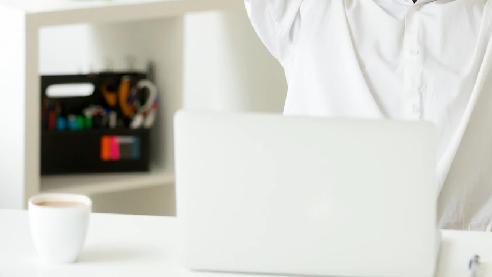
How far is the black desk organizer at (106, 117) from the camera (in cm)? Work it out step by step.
Edge pixels: (41, 116), (156, 116)
Actual size ≈ 27.2 cm
Size in pixels = 156 − 41 = 115 px
Focal length ≈ 2030 px
Depth = focal length × actual size ÷ size in pixels = 2030 × 27.2 ÷ 115 = 480.1 cm
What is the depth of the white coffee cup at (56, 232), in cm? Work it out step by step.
Edge pixels: (60, 193), (60, 263)
Actual size ≈ 11.5 cm
Size in pixels = 263 − 193 = 70 px
Depth = focal length × actual size ÷ size in pixels = 2030 × 11.5 ÷ 70 = 333.5 cm
